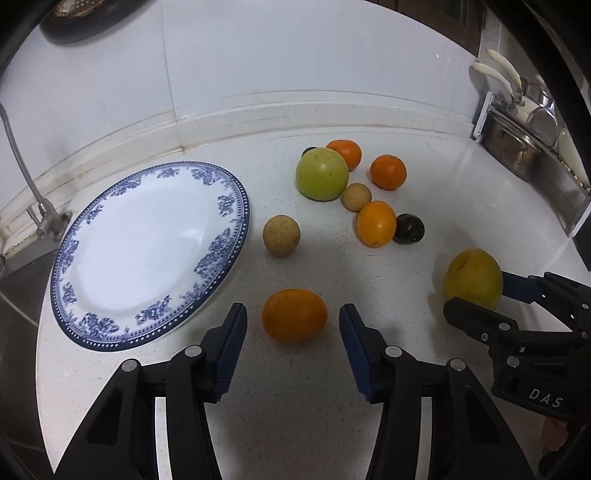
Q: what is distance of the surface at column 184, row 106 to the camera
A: Roughly 9.8 in from the viewpoint.
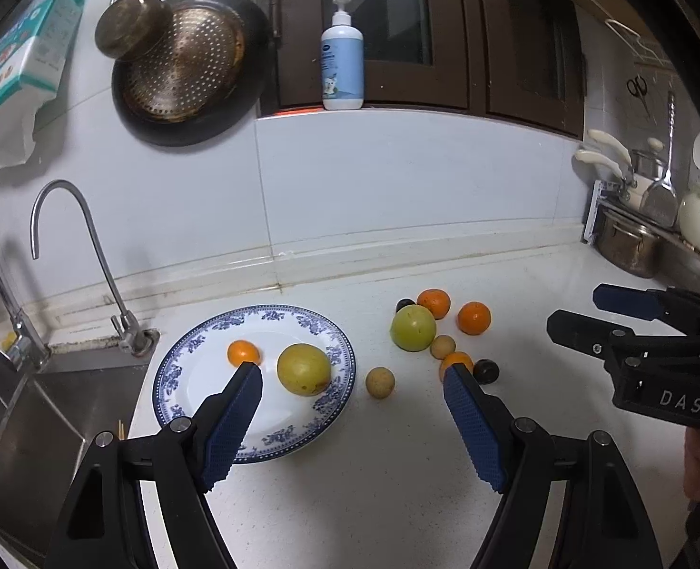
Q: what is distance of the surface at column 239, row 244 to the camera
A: Roughly 16.0 in from the viewpoint.
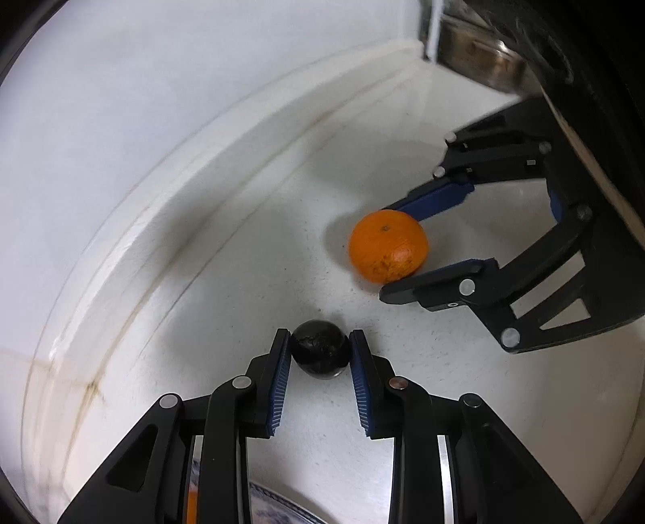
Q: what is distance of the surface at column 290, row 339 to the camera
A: Roughly 4.7 in from the viewpoint.
